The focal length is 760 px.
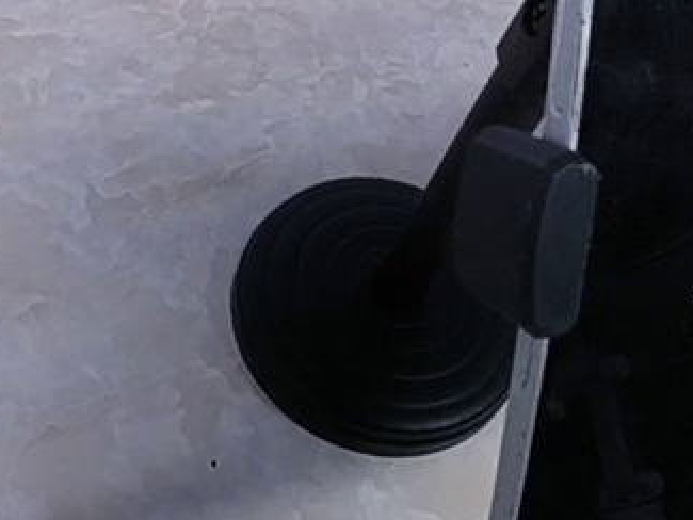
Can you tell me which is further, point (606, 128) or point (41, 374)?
point (41, 374)

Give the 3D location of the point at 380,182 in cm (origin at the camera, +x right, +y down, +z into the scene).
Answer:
(1.4, -3.2, 30.7)

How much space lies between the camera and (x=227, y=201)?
29.6 centimetres

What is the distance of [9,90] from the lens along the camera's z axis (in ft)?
0.993

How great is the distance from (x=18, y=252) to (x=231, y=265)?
80 mm

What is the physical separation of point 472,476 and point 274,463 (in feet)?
0.232

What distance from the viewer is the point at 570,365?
10.9 centimetres

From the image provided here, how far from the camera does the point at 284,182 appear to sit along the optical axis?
0.309m

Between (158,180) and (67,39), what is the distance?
0.319 feet

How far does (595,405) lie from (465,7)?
13.88 inches

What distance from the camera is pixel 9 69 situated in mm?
309

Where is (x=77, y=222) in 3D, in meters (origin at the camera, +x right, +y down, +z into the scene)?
(-0.101, -0.016, 0.274)

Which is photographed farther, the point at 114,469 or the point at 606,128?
the point at 114,469

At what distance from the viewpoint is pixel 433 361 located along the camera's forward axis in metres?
0.266

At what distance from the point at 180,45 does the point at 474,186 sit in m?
0.273

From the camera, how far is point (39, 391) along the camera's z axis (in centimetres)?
23.3

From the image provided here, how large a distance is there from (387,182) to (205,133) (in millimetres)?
79

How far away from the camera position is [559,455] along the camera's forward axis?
114 mm

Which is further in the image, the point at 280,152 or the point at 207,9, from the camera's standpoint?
the point at 207,9

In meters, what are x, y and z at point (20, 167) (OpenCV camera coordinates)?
(-0.130, -0.039, 0.281)

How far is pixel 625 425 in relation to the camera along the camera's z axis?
0.116 metres

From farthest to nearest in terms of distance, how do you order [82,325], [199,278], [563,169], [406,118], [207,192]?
[406,118] > [207,192] > [199,278] > [82,325] > [563,169]

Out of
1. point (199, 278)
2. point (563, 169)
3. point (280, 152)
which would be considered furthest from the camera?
point (280, 152)
